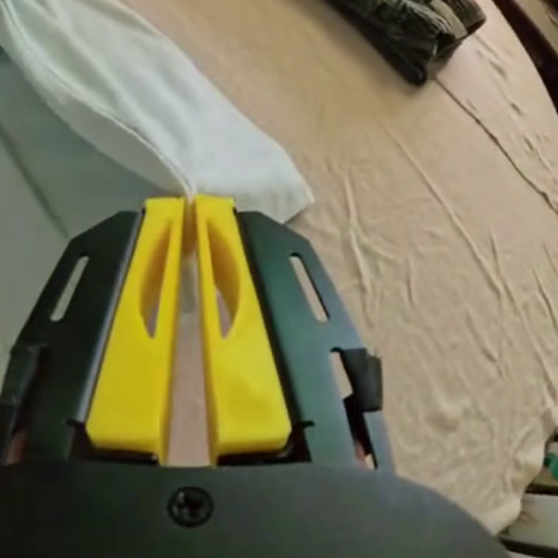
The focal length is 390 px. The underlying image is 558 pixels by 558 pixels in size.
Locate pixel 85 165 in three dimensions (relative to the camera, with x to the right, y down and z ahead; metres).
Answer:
(-0.133, -0.077, 0.242)

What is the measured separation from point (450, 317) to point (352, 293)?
12.2 centimetres

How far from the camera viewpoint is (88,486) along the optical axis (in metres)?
0.05

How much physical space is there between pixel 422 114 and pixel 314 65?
14.8cm

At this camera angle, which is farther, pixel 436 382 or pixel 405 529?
pixel 436 382

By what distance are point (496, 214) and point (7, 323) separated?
1.684ft

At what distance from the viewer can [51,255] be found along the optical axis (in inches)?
8.69

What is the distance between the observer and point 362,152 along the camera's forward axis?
14.55 inches

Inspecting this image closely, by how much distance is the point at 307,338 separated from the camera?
8.1 centimetres

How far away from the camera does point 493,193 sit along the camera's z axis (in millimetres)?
464

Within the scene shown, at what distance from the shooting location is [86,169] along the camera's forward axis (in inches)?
9.54

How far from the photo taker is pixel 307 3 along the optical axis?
0.39m

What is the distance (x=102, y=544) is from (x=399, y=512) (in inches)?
1.64

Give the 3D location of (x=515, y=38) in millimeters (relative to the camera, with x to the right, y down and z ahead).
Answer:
(531, -461, 671)

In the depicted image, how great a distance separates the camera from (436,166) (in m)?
0.42

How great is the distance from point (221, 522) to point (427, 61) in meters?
0.50

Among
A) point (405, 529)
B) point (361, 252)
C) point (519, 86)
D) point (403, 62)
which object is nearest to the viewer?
point (405, 529)

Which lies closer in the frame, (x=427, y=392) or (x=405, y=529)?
(x=405, y=529)

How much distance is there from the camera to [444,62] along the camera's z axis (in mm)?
460

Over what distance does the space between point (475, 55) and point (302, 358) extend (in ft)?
2.20

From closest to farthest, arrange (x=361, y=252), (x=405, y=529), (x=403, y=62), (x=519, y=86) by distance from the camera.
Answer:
(x=405, y=529), (x=361, y=252), (x=403, y=62), (x=519, y=86)

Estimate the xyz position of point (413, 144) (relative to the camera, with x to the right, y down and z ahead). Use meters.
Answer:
(0.152, -0.139, 0.408)

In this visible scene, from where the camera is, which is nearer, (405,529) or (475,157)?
(405,529)
